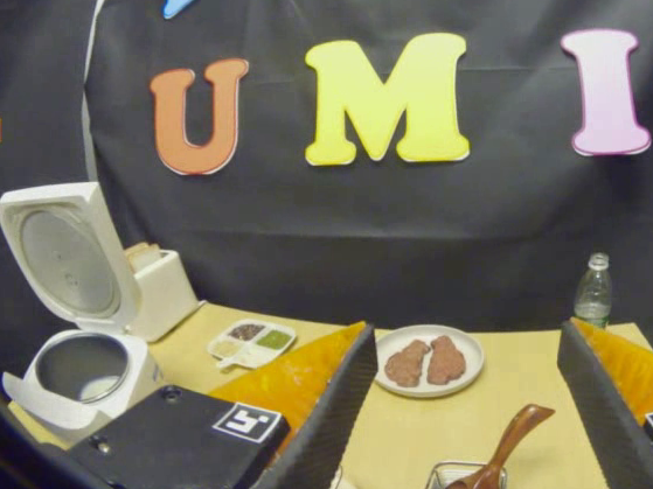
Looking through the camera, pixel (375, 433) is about 48.8 cm away.
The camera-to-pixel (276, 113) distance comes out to 80.5 cm.
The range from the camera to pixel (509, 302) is 74.2 cm.
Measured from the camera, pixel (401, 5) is 65.1 cm away.
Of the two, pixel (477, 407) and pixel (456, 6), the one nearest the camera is pixel (477, 407).
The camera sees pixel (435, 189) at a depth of 73.0 cm.
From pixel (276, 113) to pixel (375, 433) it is 73.1 cm.
